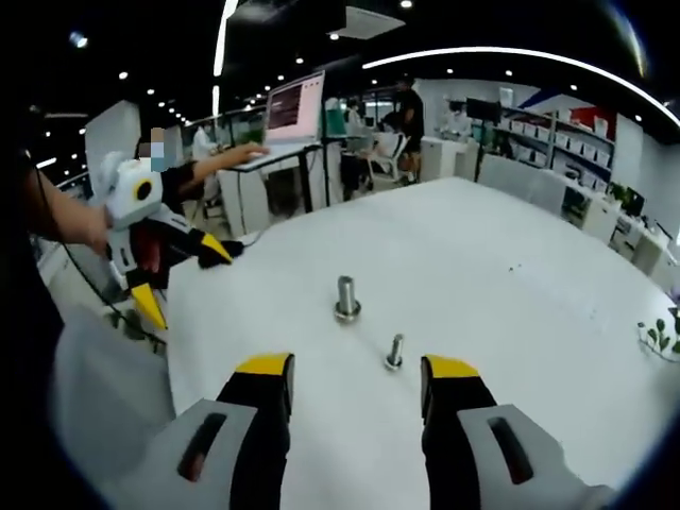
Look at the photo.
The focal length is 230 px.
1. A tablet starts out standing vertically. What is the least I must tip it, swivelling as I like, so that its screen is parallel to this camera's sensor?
about 33 deg
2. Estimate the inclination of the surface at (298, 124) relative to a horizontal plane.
about 71 deg
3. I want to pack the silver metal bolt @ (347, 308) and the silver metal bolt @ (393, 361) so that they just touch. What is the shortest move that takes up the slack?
about 7 cm
